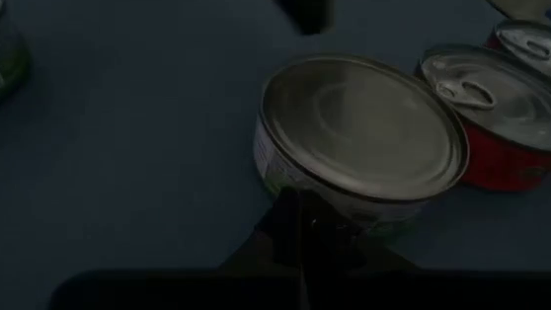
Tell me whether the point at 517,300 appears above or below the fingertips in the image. Below.
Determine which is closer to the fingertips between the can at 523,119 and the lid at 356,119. The lid.
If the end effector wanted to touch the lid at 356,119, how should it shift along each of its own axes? 2.2 cm right, 2.4 cm up and 2.6 cm forward.
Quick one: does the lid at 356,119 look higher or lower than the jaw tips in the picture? Higher.
